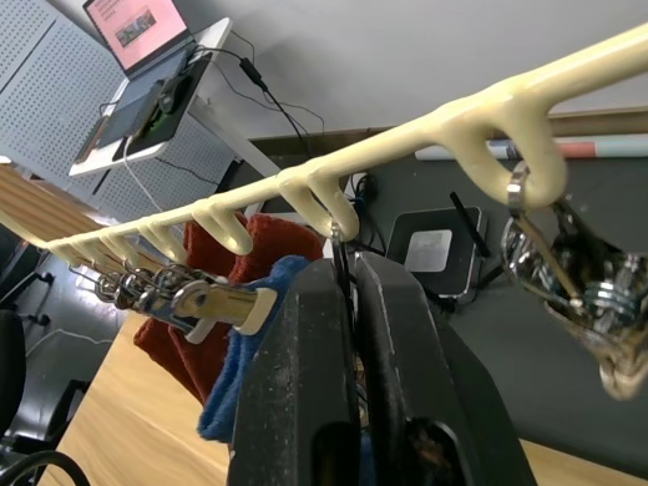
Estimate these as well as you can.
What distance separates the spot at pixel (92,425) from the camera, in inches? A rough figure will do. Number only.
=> 24
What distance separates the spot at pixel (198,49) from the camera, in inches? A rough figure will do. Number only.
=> 49
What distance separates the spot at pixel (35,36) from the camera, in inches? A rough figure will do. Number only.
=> 63
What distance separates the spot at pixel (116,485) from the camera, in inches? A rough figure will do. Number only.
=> 21
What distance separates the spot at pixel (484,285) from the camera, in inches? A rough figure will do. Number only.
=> 45
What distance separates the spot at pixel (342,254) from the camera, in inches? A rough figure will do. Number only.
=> 4
